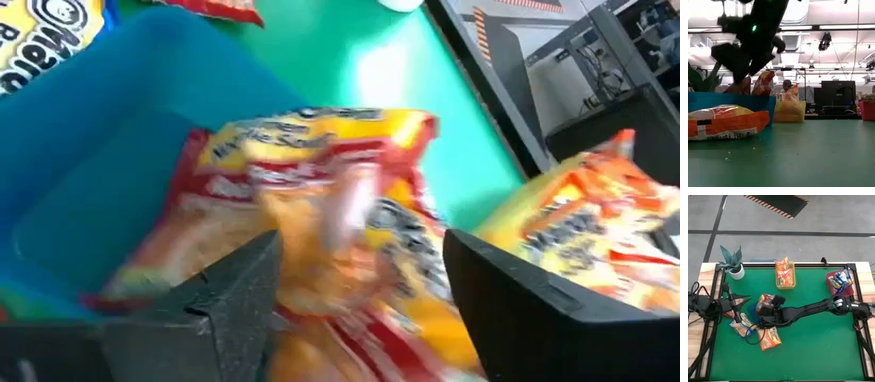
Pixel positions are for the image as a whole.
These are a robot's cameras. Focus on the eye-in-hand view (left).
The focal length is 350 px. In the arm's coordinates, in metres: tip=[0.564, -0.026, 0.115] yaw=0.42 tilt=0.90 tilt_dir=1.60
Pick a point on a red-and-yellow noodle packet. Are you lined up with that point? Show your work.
Red-and-yellow noodle packet: pixel (320, 227)
Going straight down, the gripper lands at: (348, 258)
Offset right in the picture ≈ -0.012 m
Offset up in the picture ≈ 0.008 m
Picture right, in the arm's axes = (cos(yaw), sin(yaw)) = (cos(0.42), sin(0.42)) = (0.913, 0.408)
Picture up, in the arm's axes = (-sin(yaw), cos(yaw)) = (-0.408, 0.913)
Move = offset right × picture right + offset up × picture up = -0.012 × (0.913, 0.408) + 0.008 × (-0.408, 0.913) = (-0.014, 0.002) m
New position = tip + move = (0.564, -0.026) + (-0.014, 0.002) = (0.550, -0.024) m
Length of the move = √((-0.014)² + 0.002²) = 0.014 m
Lined up (within 0.02 m)? 0.014 < 0.02, so yes
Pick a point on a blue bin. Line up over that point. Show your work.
Blue bin: pixel (96, 201)
Going straight down, the gripper lands at: (348, 258)
Offset right in the picture ≈ -0.094 m
Offset up in the picture ≈ 0.035 m
Picture right, in the arm's axes = (cos(yaw), sin(yaw)) = (cos(0.42), sin(0.42)) = (0.913, 0.408)
Picture up, in the arm's axes = (-sin(yaw), cos(yaw)) = (-0.408, 0.913)
Move = offset right × picture right + offset up × picture up = -0.094 × (0.913, 0.408) + 0.035 × (-0.408, 0.913) = (-0.100, -0.006) m
New position = tip + move = (0.564, -0.026) + (-0.100, -0.006) = (0.464, -0.032) m
Length of the move = √((-0.100)² + (-0.006)²) = 0.100 m
Lined up to begin with (within 0.02 m)? 0.100 ≥ 0.02, so no
